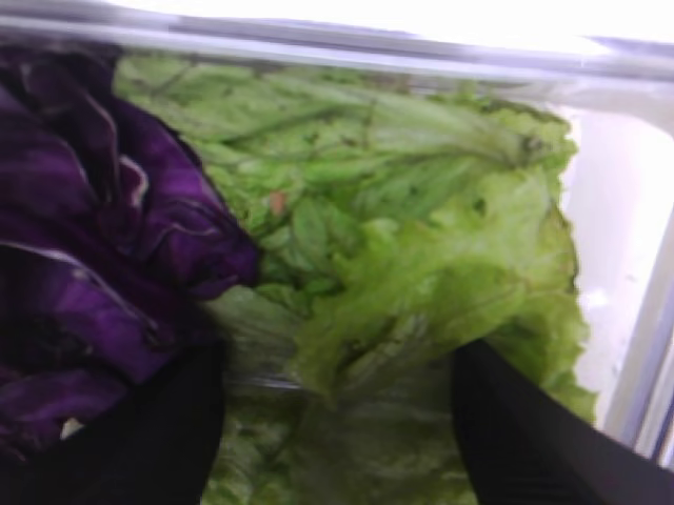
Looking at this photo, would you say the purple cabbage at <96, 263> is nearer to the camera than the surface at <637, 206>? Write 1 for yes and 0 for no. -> 1
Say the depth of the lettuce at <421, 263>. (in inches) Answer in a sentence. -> Along the camera's viewing axis, the lettuce at <421, 263> is 3.5 in out.
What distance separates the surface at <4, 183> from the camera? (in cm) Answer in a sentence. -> The camera is separated from the surface at <4, 183> by 10.0 cm.
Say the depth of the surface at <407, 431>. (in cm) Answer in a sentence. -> In this image, the depth of the surface at <407, 431> is roughly 11.8 cm.
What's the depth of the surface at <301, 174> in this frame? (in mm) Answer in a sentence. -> Seen from the camera, the surface at <301, 174> lies at a depth of 98 mm.
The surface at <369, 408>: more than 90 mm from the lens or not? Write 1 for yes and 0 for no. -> 1
